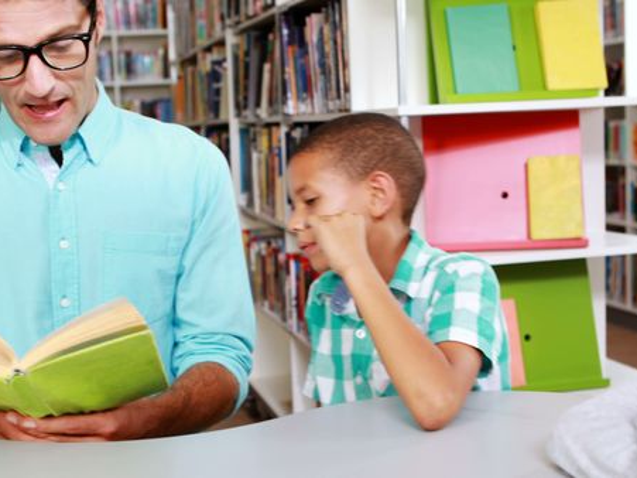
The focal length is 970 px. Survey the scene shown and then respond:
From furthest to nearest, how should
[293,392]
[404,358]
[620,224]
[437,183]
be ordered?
1. [620,224]
2. [293,392]
3. [437,183]
4. [404,358]

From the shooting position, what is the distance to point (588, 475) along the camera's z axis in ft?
2.72

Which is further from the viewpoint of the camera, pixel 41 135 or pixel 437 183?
pixel 437 183

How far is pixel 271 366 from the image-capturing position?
158 inches

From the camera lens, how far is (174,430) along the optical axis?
124cm

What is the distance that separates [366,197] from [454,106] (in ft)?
2.00

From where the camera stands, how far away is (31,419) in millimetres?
1038

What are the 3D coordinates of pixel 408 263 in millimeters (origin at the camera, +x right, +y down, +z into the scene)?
(137, 37, 1470)

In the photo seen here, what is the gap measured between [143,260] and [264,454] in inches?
22.5

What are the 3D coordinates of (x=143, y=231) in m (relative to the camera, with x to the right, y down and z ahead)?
(-0.26, -0.01, 1.41)

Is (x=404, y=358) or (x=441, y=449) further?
(x=404, y=358)

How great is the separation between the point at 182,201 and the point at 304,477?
668mm

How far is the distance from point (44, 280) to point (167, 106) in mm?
5860

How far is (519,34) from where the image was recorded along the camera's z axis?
2.21 m

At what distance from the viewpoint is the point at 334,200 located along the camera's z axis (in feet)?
4.98

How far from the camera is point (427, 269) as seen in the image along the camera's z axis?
1.46m

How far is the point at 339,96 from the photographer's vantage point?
2.57 m

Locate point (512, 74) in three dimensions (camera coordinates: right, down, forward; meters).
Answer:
(0.44, -0.37, 2.20)

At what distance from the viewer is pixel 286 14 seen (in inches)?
120

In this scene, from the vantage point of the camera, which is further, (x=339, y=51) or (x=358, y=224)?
(x=339, y=51)

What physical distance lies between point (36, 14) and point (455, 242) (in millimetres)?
1233

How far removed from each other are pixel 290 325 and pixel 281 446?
234 centimetres

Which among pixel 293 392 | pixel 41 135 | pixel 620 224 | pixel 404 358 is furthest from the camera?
pixel 620 224
